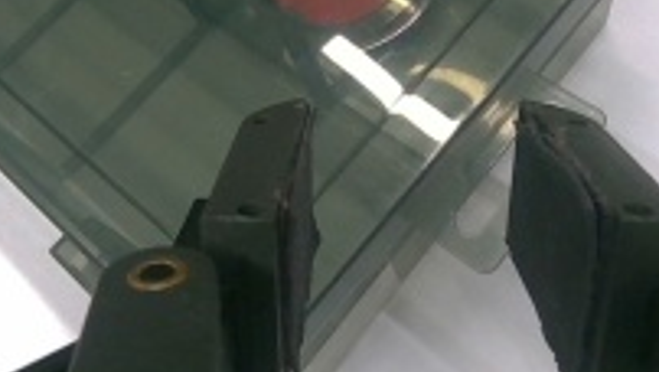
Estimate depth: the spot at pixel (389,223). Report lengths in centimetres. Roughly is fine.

Approximately 13 cm.

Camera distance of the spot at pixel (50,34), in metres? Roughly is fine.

Depth: 0.23 m.

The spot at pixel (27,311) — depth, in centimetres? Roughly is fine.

Estimated at 19 cm.

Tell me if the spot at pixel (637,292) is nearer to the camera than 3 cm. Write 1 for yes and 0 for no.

0

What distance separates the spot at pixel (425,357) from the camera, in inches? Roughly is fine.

It's roughly 6 in from the lens.

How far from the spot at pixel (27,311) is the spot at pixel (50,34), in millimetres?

That's roughly 88 mm.

